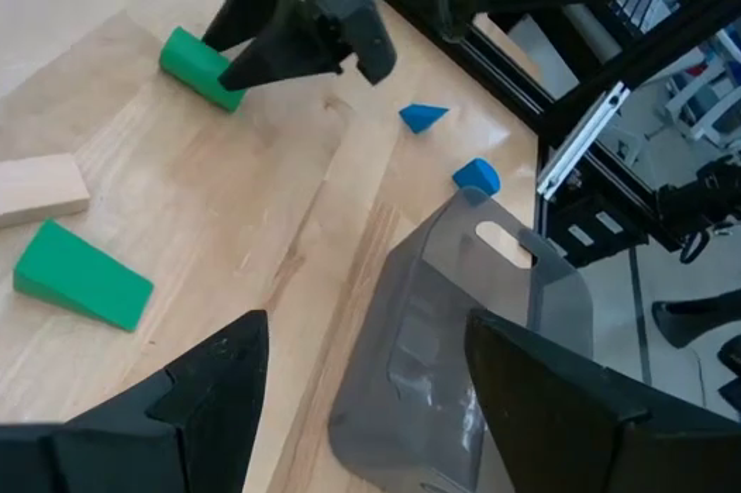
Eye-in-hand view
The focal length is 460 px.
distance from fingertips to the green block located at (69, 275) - 17.1 centimetres
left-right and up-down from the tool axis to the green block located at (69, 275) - left by 13.2 centimetres, then down by 2.7 centimetres
